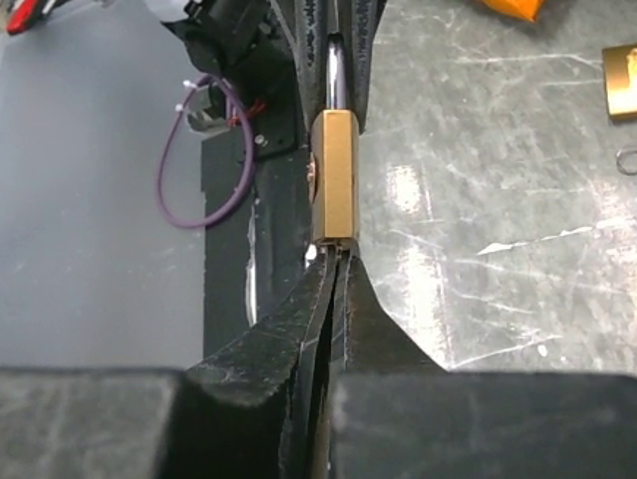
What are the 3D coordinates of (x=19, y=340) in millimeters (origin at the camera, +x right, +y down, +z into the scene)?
(-321, 108, 651)

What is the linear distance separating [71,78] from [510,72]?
59.5 cm

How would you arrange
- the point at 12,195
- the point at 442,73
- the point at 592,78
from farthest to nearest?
the point at 12,195
the point at 442,73
the point at 592,78

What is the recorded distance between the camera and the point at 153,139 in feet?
2.22

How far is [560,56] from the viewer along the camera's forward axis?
0.49 metres

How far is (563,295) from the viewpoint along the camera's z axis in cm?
42.2

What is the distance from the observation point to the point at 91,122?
74.0 centimetres

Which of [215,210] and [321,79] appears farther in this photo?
[215,210]

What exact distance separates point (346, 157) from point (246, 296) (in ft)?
1.36

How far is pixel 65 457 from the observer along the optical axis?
0.03 m

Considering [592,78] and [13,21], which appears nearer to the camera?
[592,78]

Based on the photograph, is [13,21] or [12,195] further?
[13,21]

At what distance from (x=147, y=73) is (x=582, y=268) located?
0.56m

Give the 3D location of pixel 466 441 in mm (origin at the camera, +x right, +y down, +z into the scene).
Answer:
(8, 11, 32)

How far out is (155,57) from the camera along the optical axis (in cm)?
73.1

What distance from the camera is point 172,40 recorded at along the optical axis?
2.399ft

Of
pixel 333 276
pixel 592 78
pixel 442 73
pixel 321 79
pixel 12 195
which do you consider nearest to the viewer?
pixel 333 276

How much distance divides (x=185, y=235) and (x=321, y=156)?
481 millimetres

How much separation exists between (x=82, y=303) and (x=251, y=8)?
1.158ft

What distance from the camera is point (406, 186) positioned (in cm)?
51.3

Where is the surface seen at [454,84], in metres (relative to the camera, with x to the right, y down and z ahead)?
(0.129, -0.147, 0.528)

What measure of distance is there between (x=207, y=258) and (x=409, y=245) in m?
0.20

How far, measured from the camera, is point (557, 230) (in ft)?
1.44
